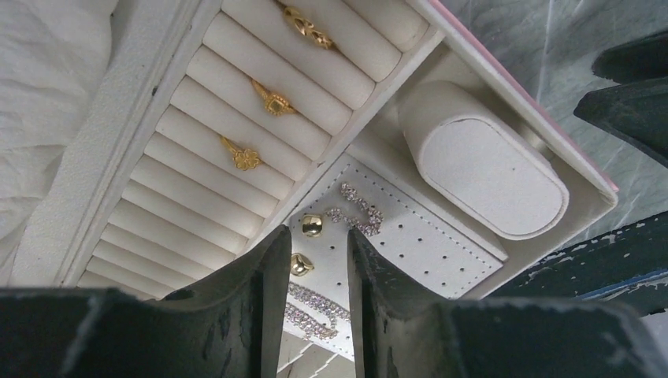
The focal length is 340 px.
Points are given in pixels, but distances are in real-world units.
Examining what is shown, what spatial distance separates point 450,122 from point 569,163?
0.181ft

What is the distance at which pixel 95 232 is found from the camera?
155mm

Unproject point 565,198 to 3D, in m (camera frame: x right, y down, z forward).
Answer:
(0.092, 0.003, 0.133)

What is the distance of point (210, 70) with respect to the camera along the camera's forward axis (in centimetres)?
12.3

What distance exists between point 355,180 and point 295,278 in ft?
0.204

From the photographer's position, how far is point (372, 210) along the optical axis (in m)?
0.147

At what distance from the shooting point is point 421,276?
0.166 meters

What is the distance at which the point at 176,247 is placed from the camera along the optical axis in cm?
16.6

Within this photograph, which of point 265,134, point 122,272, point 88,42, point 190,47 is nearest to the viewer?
point 88,42

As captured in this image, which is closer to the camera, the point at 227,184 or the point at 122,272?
the point at 227,184

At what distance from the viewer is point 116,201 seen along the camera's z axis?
15.0 centimetres

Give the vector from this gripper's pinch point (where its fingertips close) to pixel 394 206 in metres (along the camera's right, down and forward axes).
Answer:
(0.032, -0.011, -0.004)

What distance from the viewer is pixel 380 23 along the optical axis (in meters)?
0.115

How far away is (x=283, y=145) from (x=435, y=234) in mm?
78

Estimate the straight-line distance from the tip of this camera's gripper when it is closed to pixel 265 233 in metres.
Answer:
0.025

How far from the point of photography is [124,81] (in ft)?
0.362

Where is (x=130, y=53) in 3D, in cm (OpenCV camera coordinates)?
(-6.4, -4.3, 10.6)

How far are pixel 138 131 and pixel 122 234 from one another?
0.208ft

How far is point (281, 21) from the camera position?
0.376 feet

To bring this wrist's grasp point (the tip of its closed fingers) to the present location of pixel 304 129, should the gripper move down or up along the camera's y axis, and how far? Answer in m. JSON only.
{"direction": "up", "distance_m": 0.042}

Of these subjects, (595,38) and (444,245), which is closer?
(444,245)

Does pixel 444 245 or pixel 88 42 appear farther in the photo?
pixel 444 245

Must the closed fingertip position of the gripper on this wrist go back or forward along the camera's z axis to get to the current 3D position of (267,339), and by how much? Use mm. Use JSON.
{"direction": "back", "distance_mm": 58}

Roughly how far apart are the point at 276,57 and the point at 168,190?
0.076 m

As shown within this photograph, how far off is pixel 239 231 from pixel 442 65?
11.8cm

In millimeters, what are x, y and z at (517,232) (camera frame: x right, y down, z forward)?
(78, 18, 143)

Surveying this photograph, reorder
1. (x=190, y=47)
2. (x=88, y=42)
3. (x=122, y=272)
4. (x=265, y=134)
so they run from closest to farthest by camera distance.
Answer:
(x=88, y=42)
(x=190, y=47)
(x=265, y=134)
(x=122, y=272)
